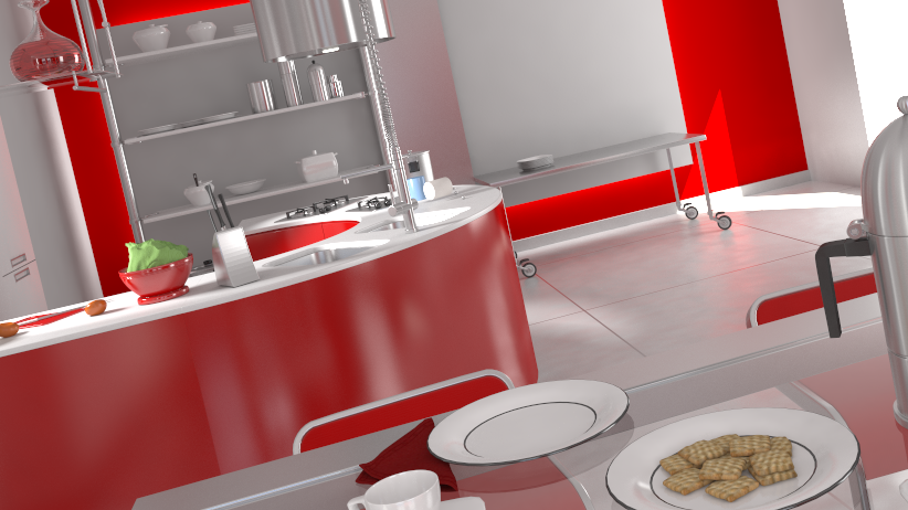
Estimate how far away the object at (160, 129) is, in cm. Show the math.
Endpoints: (138, 133), (177, 125)
Real span ≈ 25.5 cm
Apparent span = √((177 - 138)² + (133 - 125)²) = 40 px
Focal length ≈ 980 px
Distance from the camera = focal length · real span / apparent span = 980 · 25.5 / 40 = 624.8 cm
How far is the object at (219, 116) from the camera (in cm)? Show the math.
Endpoints: (201, 120), (237, 113)
Real span ≈ 23.8 cm
Apparent span = √((237 - 201)² + (120 - 113)²) = 37 px
Distance from the camera = focal length · real span / apparent span = 980 · 23.8 / 37 = 630.4 cm
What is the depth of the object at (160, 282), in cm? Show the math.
Endpoints: (119, 277), (193, 260)
Real span ≈ 24.3 cm
Apparent span = √((193 - 119)² + (277 - 260)²) = 76 px
Distance from the camera = focal length · real span / apparent span = 980 · 24.3 / 76 = 313.3 cm
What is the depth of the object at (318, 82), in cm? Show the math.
Endpoints: (313, 58), (324, 101)
Real span ≈ 29.4 cm
Apparent span = √((324 - 313)² + (101 - 58)²) = 44 px
Distance from the camera = focal length · real span / apparent span = 980 · 29.4 / 44 = 654.8 cm
